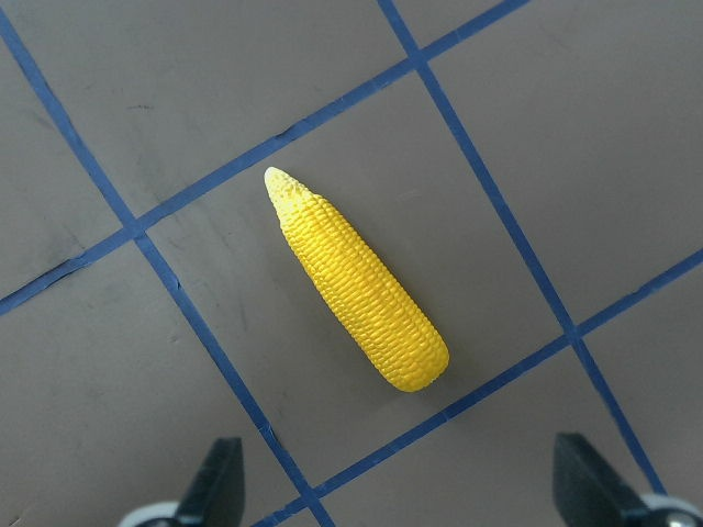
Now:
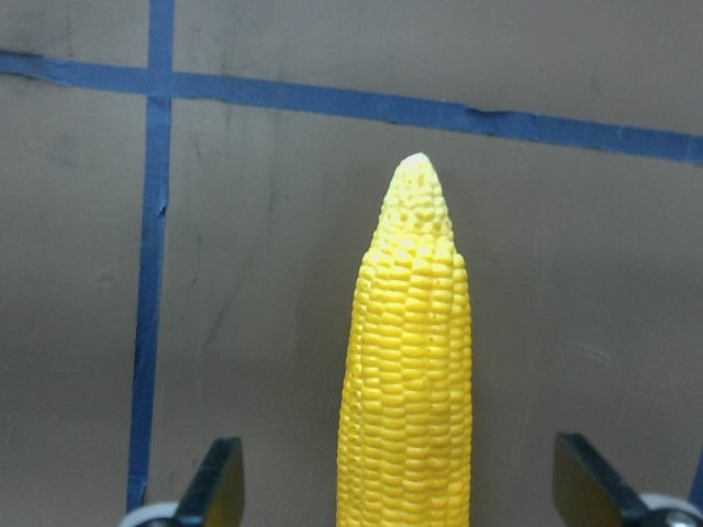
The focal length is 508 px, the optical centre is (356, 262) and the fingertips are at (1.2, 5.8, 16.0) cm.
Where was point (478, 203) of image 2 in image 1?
[311, 170]
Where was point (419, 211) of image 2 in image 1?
[285, 188]
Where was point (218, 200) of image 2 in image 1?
[200, 259]
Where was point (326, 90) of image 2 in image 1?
[210, 175]
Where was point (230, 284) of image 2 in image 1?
[235, 293]
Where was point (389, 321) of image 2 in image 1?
[307, 238]
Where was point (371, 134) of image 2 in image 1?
[244, 177]
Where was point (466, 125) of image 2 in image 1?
[280, 144]
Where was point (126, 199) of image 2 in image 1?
[157, 292]
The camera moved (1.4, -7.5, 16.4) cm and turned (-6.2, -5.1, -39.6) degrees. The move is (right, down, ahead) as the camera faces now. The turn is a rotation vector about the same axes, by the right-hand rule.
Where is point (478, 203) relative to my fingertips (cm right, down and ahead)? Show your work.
Match in image 1: (311, 170)
Lens distortion: small
Corrected for the turn = (311, 170) rotated by (6.2, 5.1, 39.6) degrees = (442, 123)
Disparity in y = 123 - 203 = -80 px
Pixels from centre = 123 - 262 = -139 px
Depth = (focal length × move down - pixels from centre × move ahead) / disparity = (508 × (-7.5) - (-139) × 16.4) / (-80) = (-3810 - (-2279.6)) / (-80) = -1530.4 / (-80) = 19.1 cm
Right of the camera = (x - centre x) × depth / focal length = (478 - 356) × 19.1 / 508 = 4.6 cm
Down from the camera = (y - centre y) × depth / focal length = (203 - 262) × 19.1 / 508 = -2.2 cm
From the fingertips = (right, down, depth) - fingertips = (4.6, -2.2, 19.1) - (1.2, 5.8, 16.0) = (3.4, -8.0, 3.1) cm
Between the fingers? no
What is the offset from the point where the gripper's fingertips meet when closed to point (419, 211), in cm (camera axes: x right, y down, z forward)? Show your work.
Match in image 1: (285, 188)
Lens distortion: small
Corrected for the turn = (285, 188) rotated by (6.2, 5.1, 39.6) degrees = (409, 121)
Disparity in y = 121 - 211 = -90 px
Pixels from centre = 121 - 262 = -141 px
Depth = (focal length × move down - pixels from centre × move ahead) / disparity = (508 × (-7.5) - (-141) × 16.4) / (-90) = (-3810 - (-2312.4)) / (-90) = -1497.6 / (-90) = 16.6 cm
Right of the camera = (x - centre x) × depth / focal length = (419 - 356) × 16.6 / 508 = 2.1 cm
Down from the camera = (y - centre y) × depth / focal length = (211 - 262) × 16.6 / 508 = -1.7 cm
From the fingertips = (right, down, depth) - fingertips = (2.1, -1.7, 16.6) - (1.2, 5.8, 16.0) = (0.9, -7.5, 0.6) cm
Between the fingers? no
